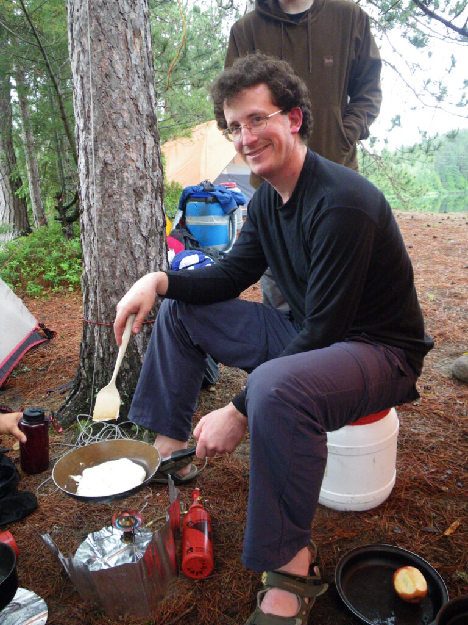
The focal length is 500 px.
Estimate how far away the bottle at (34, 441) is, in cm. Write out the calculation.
Opposite edges: (34, 407), (35, 474)
Physical span ≈ 21.8 cm
Apparent span = √((35 - 34)² + (474 - 407)²) = 67 px
Depth = focal length · physical span / apparent span = 500 · 21.8 / 67 = 162.7 cm
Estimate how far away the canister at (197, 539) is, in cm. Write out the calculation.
Opposite edges: (197, 488), (197, 579)
Physical span ≈ 24.2 cm
Apparent span = 579 - 488 = 91 px
Depth = focal length · physical span / apparent span = 500 · 24.2 / 91 = 133.0 cm
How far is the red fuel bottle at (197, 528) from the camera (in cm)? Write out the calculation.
Opposite edges: (197, 488), (197, 579)
Physical span ≈ 24.2 cm
Apparent span = 579 - 488 = 91 px
Depth = focal length · physical span / apparent span = 500 · 24.2 / 91 = 133.0 cm
